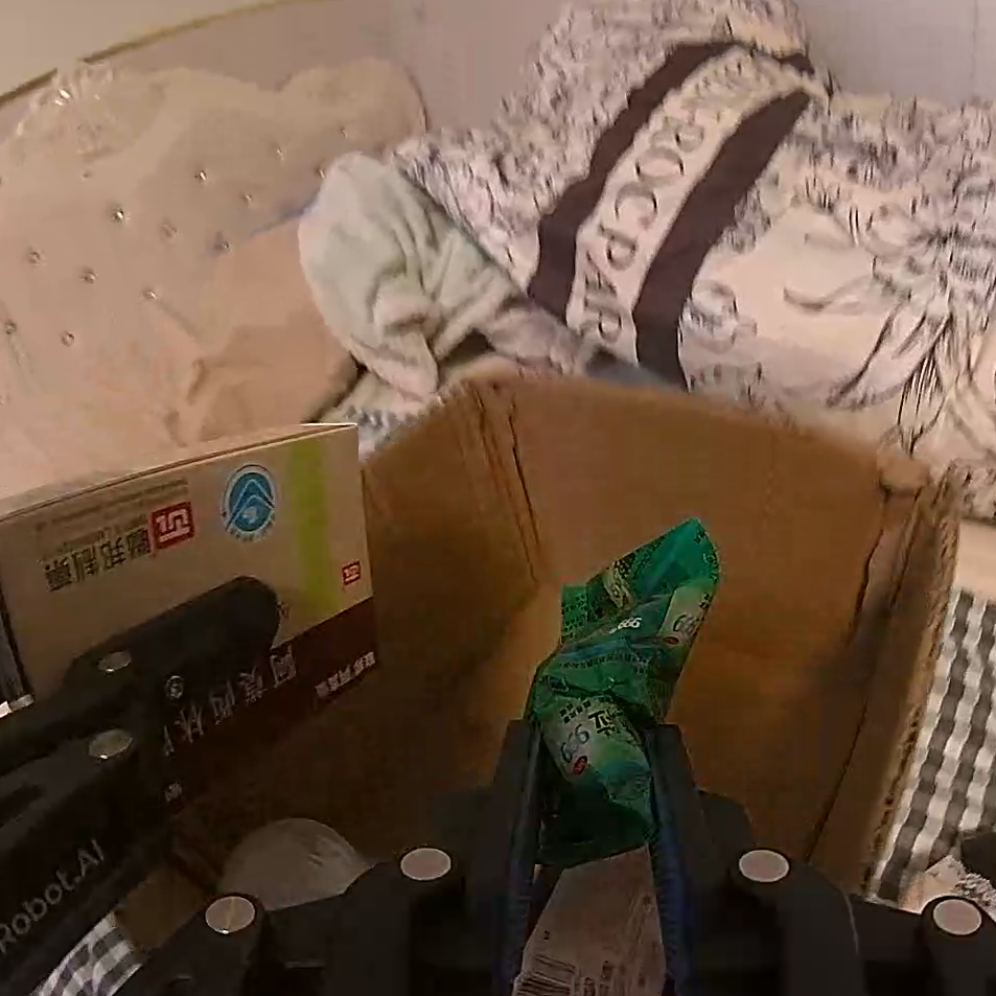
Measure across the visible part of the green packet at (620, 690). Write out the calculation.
Actual size ~ 2.6 cm
Edges: (537, 670), (669, 703)
Size in the image = sqrt((669 - 537)**2 + (703 - 670)**2) = 136 px
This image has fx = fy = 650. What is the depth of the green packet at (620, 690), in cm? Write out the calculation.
Distance from the camera = focal length * actual size / size in the image = 650 * 2.6 / 136 = 12.4 cm
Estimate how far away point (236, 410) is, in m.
0.49
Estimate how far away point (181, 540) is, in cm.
11.3
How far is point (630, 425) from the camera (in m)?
0.28
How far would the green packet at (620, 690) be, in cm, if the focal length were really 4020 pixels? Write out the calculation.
Distance from the camera = focal length * actual size / size in the image = 4020 * 2.6 / 136 = 76.9 cm
